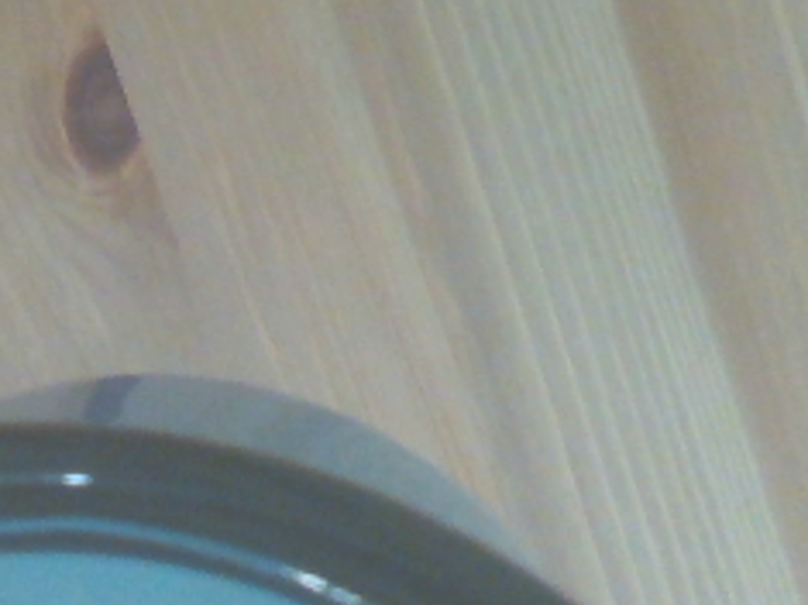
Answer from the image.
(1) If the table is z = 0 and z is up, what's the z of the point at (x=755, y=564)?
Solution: 0.0 cm
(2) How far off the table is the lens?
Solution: 40.3 cm
